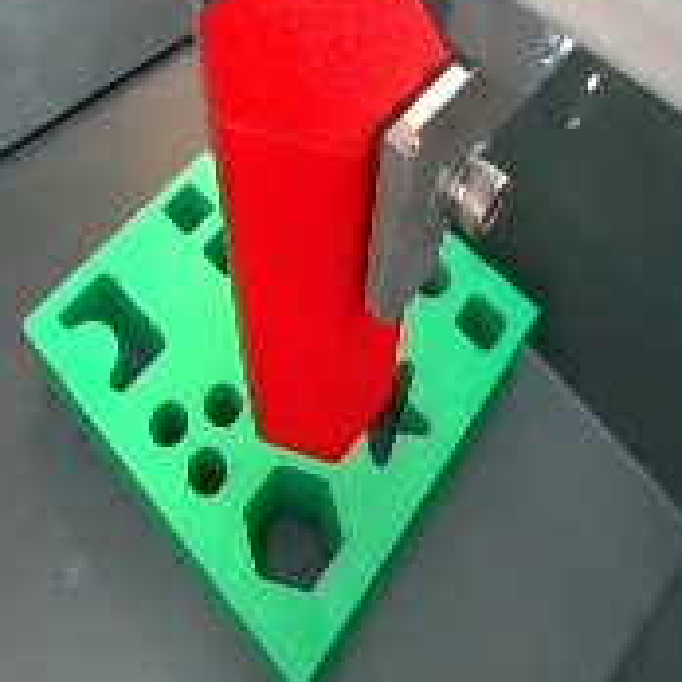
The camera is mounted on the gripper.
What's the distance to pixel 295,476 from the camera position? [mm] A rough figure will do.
341 millimeters
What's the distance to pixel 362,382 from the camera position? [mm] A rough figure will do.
174 millimeters
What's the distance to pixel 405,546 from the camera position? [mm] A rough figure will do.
380 millimeters
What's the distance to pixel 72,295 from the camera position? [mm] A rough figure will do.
368 millimeters
